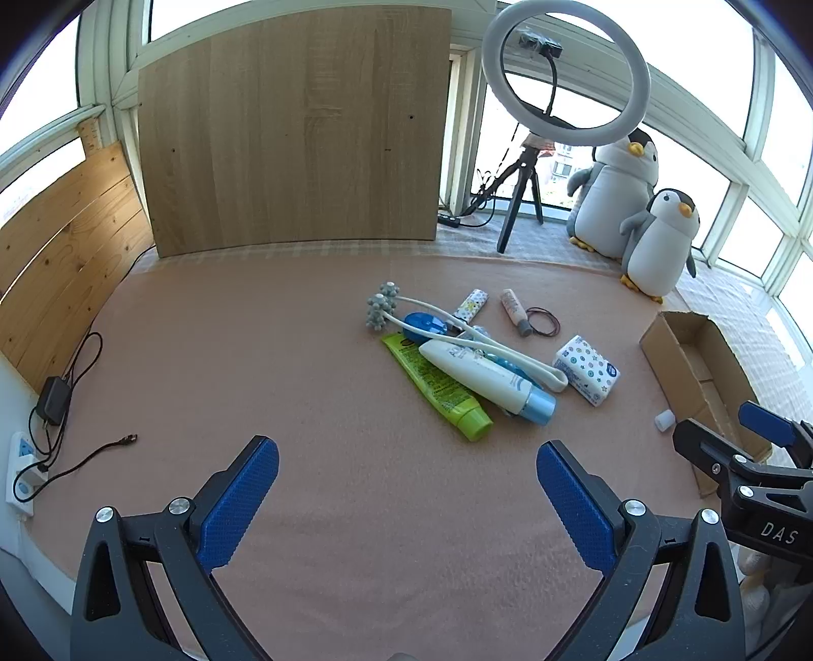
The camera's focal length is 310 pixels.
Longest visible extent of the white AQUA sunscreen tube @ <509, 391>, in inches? 5.6 in
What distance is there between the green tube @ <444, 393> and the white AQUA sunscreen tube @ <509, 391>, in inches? 2.4 in
